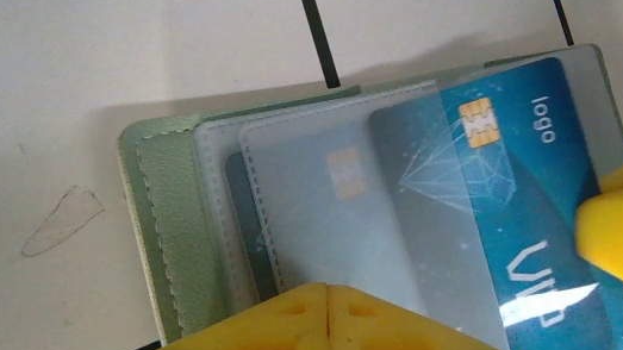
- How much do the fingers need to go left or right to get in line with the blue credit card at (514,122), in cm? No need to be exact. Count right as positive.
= 5
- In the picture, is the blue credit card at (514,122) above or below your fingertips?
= above
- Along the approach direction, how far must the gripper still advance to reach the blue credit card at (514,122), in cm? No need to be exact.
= 4
